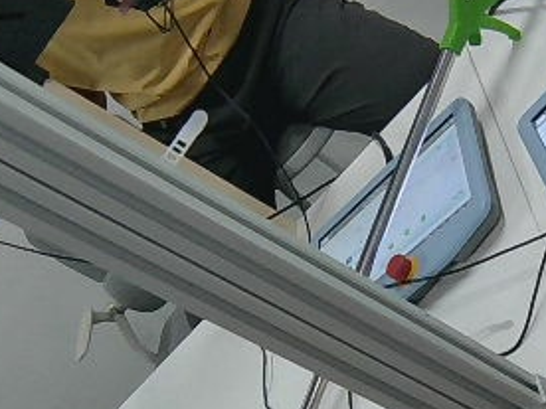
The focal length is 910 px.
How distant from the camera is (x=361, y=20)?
1.480 metres

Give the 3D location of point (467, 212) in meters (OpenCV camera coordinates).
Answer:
(0.205, 0.007, 0.952)

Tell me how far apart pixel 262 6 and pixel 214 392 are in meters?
0.665

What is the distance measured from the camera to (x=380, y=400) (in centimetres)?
56.3

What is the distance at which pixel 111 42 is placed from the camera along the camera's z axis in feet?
5.248

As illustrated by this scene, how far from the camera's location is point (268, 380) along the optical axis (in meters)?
1.204

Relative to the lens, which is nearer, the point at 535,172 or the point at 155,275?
the point at 155,275

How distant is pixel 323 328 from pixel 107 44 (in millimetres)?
1167

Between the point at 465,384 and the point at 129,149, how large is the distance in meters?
0.251

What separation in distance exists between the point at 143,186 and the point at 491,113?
0.691 metres

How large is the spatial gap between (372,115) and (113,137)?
1.016 metres

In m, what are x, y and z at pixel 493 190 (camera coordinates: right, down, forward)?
(0.233, -0.016, 0.953)

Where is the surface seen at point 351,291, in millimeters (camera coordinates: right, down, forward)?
(44, 49, 516)

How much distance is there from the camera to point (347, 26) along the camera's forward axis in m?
1.479

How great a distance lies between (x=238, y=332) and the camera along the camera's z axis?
521mm

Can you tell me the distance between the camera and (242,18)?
5.263ft

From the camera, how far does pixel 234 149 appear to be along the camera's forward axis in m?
1.633

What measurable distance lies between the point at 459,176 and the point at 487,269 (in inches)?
4.88

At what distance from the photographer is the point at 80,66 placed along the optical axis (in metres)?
1.644
